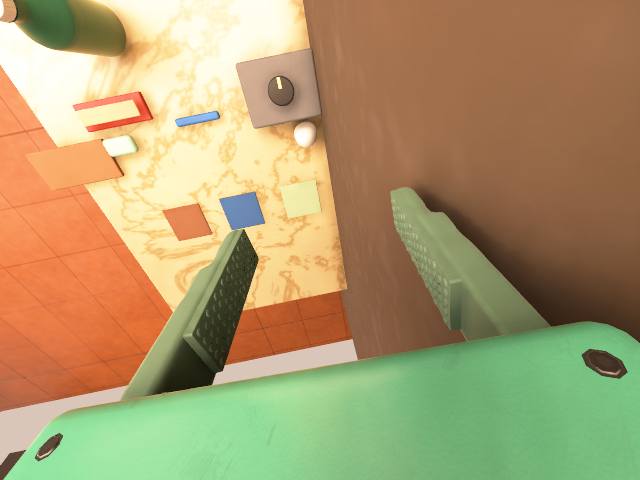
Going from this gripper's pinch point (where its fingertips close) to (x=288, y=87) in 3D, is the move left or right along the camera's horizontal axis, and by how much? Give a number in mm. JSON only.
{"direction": "left", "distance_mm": 56}

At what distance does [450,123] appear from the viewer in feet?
0.313

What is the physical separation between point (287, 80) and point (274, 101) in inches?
1.64

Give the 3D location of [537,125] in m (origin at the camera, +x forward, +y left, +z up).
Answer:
(0.061, -0.051, 0.027)

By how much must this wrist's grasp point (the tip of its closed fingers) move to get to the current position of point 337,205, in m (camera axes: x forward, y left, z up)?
(0.445, -0.040, 0.070)

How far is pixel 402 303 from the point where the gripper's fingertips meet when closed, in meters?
0.112

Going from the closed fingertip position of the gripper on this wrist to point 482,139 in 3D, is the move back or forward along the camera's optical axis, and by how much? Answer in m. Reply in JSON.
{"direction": "back", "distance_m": 0.066}

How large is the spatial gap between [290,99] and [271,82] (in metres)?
0.042

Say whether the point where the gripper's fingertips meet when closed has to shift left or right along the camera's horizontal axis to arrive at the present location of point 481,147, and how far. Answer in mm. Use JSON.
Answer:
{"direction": "right", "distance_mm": 51}

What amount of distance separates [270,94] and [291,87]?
0.040 m

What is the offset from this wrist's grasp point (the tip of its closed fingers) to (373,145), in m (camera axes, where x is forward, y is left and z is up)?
(0.055, -0.042, 0.064)

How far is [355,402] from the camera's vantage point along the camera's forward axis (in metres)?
0.041

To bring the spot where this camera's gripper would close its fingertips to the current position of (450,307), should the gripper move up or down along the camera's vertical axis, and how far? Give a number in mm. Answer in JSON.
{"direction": "down", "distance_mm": 29}

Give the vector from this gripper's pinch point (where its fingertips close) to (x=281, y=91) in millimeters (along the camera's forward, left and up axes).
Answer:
(320, 69, 258)

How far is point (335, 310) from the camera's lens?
215.2 centimetres

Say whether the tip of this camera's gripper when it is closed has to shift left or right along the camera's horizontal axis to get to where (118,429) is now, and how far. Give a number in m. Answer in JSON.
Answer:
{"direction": "left", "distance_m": 0.037}

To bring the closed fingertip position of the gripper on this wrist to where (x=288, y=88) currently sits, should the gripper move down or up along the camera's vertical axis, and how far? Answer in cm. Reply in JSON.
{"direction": "up", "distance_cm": 26.3}

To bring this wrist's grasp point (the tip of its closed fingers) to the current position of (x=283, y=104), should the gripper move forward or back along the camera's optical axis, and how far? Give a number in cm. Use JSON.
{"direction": "forward", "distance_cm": 33.1}

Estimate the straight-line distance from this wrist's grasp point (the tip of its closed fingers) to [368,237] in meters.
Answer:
0.163

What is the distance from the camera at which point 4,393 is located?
2.245 meters
